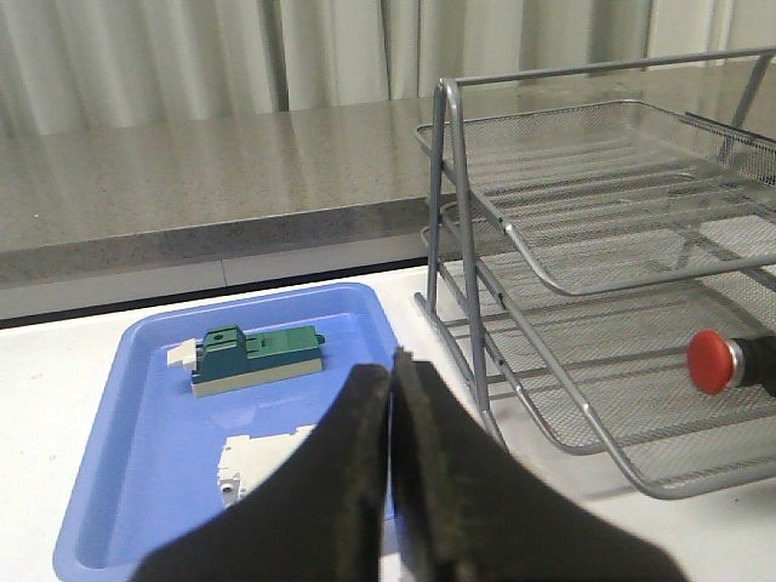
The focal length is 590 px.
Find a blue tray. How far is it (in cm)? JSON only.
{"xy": [147, 488], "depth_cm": 45.5}
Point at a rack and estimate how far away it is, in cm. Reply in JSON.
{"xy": [608, 229], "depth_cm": 44.4}
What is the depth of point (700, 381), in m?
0.409
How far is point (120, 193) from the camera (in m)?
0.816
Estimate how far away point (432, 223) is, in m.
0.566
